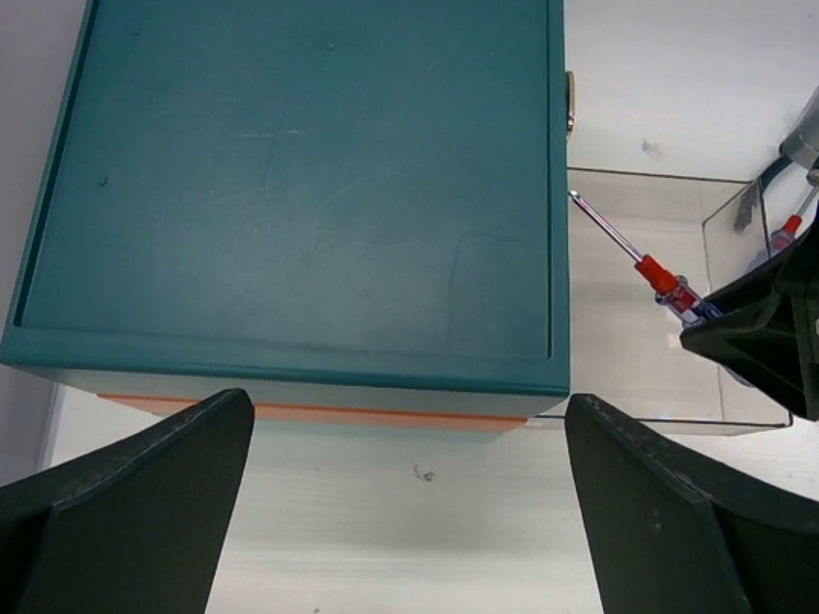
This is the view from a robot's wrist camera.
- Compute the distance between the fingertips and the drawer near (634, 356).
- 37.6 cm from the fingertips.
- How much further along its pointing direction must the tool tip go to reach the level of the chest?
- It's 14.0 cm.
- How should I move, left or right, to get my gripper in line with the chest?
- Left for the chest.
